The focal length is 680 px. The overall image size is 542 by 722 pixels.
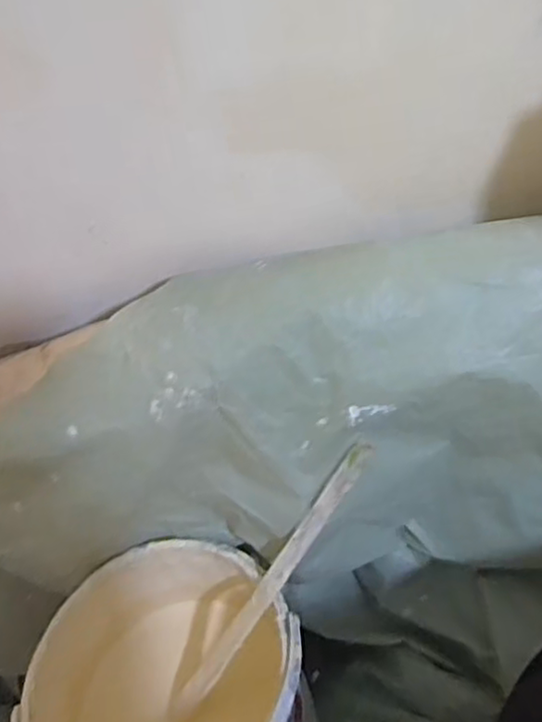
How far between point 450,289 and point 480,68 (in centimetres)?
12.6

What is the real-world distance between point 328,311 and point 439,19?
0.560ft

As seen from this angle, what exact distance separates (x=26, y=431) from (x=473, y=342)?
0.938 ft

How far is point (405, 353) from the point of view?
39.4 cm

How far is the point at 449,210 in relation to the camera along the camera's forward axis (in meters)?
0.437

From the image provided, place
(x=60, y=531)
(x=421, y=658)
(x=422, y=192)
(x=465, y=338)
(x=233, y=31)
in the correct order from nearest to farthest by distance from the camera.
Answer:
(x=233, y=31) → (x=465, y=338) → (x=422, y=192) → (x=60, y=531) → (x=421, y=658)

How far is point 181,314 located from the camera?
1.366 ft

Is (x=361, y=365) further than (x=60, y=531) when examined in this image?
No

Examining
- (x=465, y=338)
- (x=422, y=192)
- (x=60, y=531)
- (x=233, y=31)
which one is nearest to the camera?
(x=233, y=31)

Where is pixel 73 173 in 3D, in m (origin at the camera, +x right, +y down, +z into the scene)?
(-0.121, -0.116, 0.420)

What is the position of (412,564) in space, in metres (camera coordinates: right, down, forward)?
(0.118, 0.166, 0.576)

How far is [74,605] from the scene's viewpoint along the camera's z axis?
525 mm

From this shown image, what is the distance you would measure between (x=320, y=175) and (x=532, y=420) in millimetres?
203

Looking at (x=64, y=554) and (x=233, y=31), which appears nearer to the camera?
(x=233, y=31)

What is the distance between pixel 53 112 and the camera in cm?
38.6

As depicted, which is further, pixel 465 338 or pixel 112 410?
pixel 112 410

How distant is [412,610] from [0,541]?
1.064 ft

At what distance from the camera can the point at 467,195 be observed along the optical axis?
431 millimetres

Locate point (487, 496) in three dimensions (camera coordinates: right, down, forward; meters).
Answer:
(0.162, 0.100, 0.509)

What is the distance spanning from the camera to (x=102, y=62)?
0.364 m

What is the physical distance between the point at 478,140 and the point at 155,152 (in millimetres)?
198

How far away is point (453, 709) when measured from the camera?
56.1 cm

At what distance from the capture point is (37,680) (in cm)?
49.6
